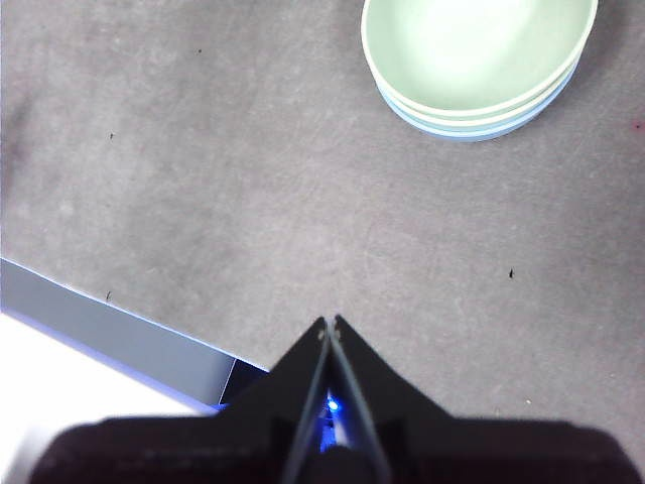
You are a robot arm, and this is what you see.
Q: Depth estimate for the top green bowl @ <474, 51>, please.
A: Around 14.0 inches
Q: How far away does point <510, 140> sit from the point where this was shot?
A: Around 13.3 inches
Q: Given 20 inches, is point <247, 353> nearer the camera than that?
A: Yes
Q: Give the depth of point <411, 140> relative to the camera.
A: Around 14.2 inches
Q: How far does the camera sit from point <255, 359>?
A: Around 14.5 inches
